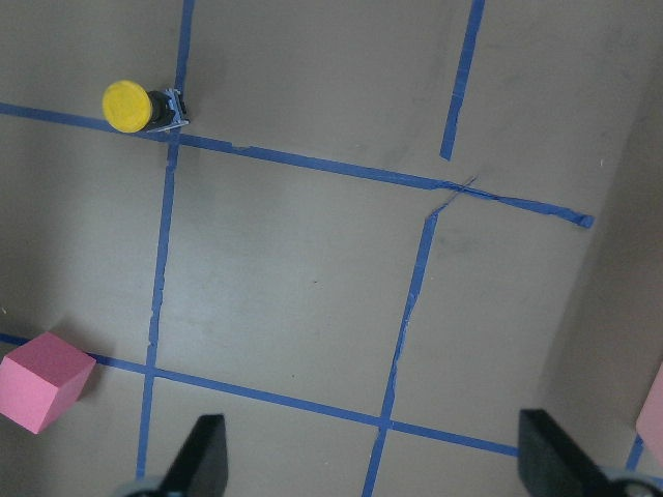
the pink cube near (45, 373) fingertip range ... 404 millimeters
